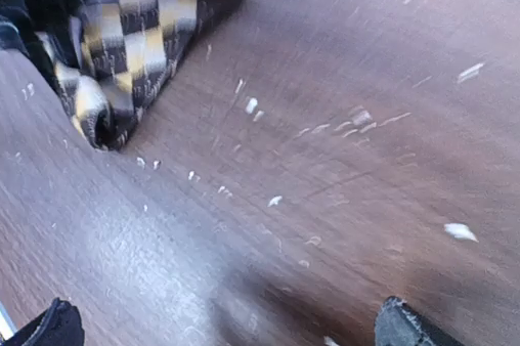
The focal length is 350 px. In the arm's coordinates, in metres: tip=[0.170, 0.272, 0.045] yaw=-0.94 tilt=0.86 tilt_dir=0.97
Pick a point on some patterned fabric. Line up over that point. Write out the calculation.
Patterned fabric: at (106, 56)
Where the gripper would land: (262, 310)
Error right in the image: about -0.080 m
Error up in the image: about 0.131 m
Image right, in the arm's axes = (cos(yaw), sin(yaw)) = (cos(-0.94), sin(-0.94)) = (0.590, -0.808)
Image up, in the arm's axes = (-sin(yaw), cos(yaw)) = (0.808, 0.590)
Move = error right * image right + error up * image up = -0.080 * (0.590, -0.808) + 0.131 * (0.808, 0.590) = (0.059, 0.142) m
Target = tip + move = (0.170, 0.272) + (0.059, 0.142) = (0.229, 0.414) m
Distance to move = sqrt(0.059^2 + 0.142^2) = 0.154 m
Lined up already (within 0.02 m)? 0.154 >= 0.02, so no
